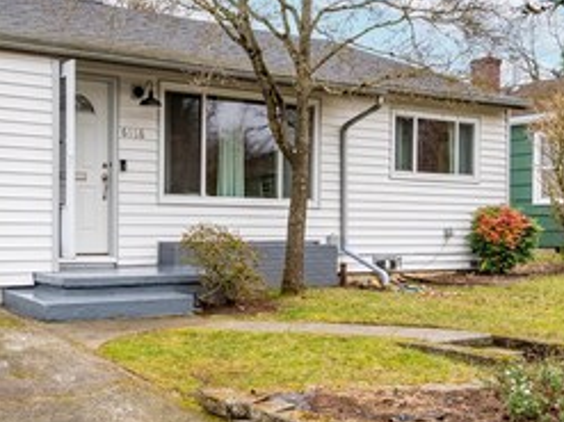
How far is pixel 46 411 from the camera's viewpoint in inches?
182

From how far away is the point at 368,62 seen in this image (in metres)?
14.4

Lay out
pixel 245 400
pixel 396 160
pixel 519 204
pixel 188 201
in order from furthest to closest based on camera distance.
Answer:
pixel 519 204 > pixel 396 160 > pixel 188 201 > pixel 245 400

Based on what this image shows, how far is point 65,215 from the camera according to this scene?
8.81 metres

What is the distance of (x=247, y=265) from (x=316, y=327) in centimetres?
144

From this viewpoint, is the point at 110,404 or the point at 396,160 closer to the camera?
the point at 110,404

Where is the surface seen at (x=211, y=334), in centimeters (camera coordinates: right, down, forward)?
(-64, 110, 717)

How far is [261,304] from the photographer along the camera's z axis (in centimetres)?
925

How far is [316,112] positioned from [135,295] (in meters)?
4.52

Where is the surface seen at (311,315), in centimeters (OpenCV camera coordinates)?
(29, 112, 864)

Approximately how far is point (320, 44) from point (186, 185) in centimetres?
510

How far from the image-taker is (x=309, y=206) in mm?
11525

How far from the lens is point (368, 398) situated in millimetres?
4888

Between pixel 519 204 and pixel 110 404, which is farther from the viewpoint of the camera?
pixel 519 204

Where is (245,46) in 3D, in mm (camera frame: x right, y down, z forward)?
(-450, -1909, 9555)

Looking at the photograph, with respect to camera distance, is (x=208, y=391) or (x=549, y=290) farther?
(x=549, y=290)

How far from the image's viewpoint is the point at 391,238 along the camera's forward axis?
41.0 ft

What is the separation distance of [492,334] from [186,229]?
4.16 meters

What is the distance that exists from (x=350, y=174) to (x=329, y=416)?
7.73 m

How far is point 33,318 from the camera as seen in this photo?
7586mm

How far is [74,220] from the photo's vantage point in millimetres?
9163

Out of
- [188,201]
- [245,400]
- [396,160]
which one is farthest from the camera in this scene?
[396,160]

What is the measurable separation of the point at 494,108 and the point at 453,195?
1.55 metres
